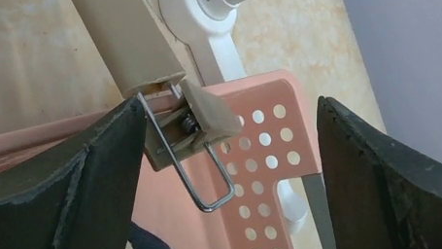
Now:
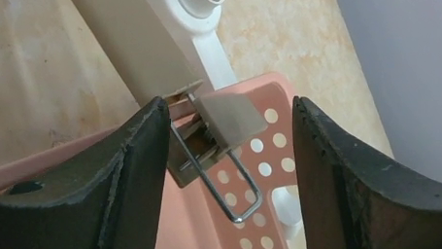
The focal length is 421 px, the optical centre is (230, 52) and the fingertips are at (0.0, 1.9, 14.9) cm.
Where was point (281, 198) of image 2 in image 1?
[284, 191]
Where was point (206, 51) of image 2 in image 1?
[221, 51]
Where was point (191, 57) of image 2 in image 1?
[207, 56]
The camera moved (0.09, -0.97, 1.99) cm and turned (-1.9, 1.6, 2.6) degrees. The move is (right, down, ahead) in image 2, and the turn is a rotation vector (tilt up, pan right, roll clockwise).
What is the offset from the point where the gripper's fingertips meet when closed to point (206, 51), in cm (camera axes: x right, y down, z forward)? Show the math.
Match in image 1: (221, 51)
Lens distortion: small
With the camera's turn undone = (221, 51) rotated by (1.9, -1.6, -2.6) degrees = (209, 38)
Parallax in y = 38 − 51 = -13 px
Pixels from centre = 38 − 52 = -14 px
Depth = (focal length × move down − pixels from centre × move ahead) ÷ parallax = (421 × (-0.97) − (-14) × 1.99) ÷ (-13) = (-408.37 − (-27.86)) ÷ (-13) = -380.51 ÷ (-13) = 29.3 cm
Right of the camera = (x − centre x) × depth ÷ focal length = (206 − 230) × 29.3 ÷ 421 = -1.7 cm
Down from the camera = (y − centre y) × depth ÷ focal length = (51 − 52) × 29.3 ÷ 421 = -0.1 cm
Offset = (right, down, depth) − fingertips = (-1.7, -0.1, 29.3) − (0.0, 1.9, 14.9) = (-1.7, -2.0, 14.4) cm
Would the fingertips close on that exact spot? no
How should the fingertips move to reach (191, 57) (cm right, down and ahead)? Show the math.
Match in image 1: (207, 56)
Lens distortion: small
With the camera's turn undone = (207, 56) rotated by (1.9, -1.6, -2.6) degrees = (195, 43)
Parallax in y = 43 − 57 = -14 px
Pixels from centre = 43 − 52 = -9 px
Depth = (focal length × move down − pixels from centre × move ahead) ÷ parallax = (421 × (-0.97) − (-9) × 1.99) ÷ (-14) = (-408.37 − (-17.91)) ÷ (-14) = -390.46 ÷ (-14) = 27.9 cm
Right of the camera = (x − centre x) × depth ÷ focal length = (191 − 230) × 27.9 ÷ 421 = -2.6 cm
Down from the camera = (y − centre y) × depth ÷ focal length = (57 − 52) × 27.9 ÷ 421 = 0.3 cm
Offset = (right, down, depth) − fingertips = (-2.6, 0.3, 27.9) − (0.0, 1.9, 14.9) = (-2.6, -1.6, 13.0) cm
Would the fingertips close on that exact spot? no
